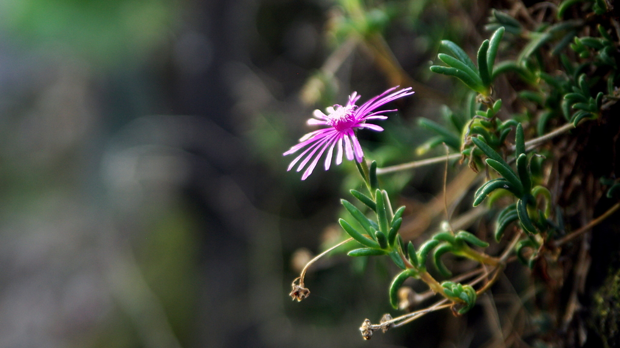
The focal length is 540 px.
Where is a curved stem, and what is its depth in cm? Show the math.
Position in the image: (318, 258)
Edges: (300, 276), (352, 238)
Span in pixels = sqrt((352 - 300)**2 + (276 - 238)**2) = 64 px
True span ~ 1.9 cm
Depth = focal length * true span / span in pixels = 540 * 1.9 / 64 = 16.0 cm
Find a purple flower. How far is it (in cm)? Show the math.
Position in the image: (341, 131)
Edges: (287, 169), (410, 87)
Span in pixels = sqrt((410 - 287)**2 + (169 - 87)**2) = 148 px
True span ~ 4.4 cm
Depth = focal length * true span / span in pixels = 540 * 4.4 / 148 = 16.1 cm
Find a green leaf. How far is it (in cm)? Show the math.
Position in the image: (459, 76)
Edges: (431, 66), (484, 88)
Span in pixels = sqrt((484 - 431)**2 + (88 - 66)**2) = 57 px
True span ~ 1.7 cm
Depth = focal length * true span / span in pixels = 540 * 1.7 / 57 = 16.1 cm
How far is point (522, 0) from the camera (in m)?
0.208
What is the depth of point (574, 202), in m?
0.191
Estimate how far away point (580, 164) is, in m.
0.184
